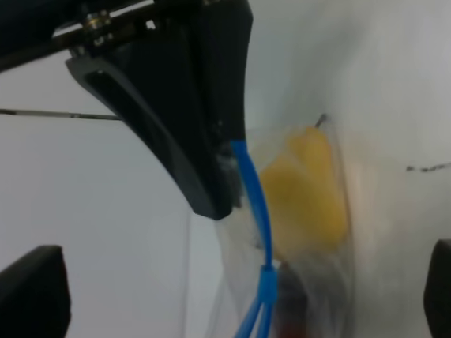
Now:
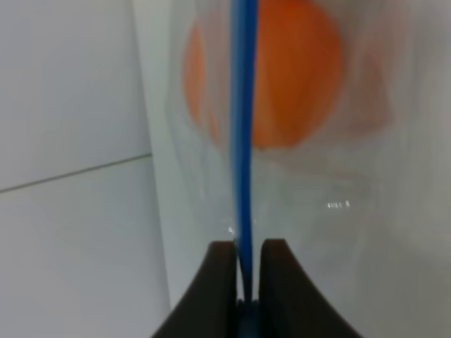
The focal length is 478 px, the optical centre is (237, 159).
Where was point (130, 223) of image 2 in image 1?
out of view
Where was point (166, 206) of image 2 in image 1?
out of view
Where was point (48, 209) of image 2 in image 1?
out of view
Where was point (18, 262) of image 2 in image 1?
out of view
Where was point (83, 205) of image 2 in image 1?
out of view
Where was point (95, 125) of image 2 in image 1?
out of view
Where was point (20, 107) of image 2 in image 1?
out of view
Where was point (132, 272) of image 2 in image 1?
out of view
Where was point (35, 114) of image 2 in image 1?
out of view
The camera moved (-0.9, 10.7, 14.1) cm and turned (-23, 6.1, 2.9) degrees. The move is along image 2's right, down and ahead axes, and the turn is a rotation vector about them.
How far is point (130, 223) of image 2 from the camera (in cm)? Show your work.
Same point in image 1: out of view, so can't triangulate
Estimated depth: about 56.4 cm
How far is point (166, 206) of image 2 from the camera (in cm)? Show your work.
Same point in image 1: out of view, so can't triangulate
Estimated depth: about 52.4 cm
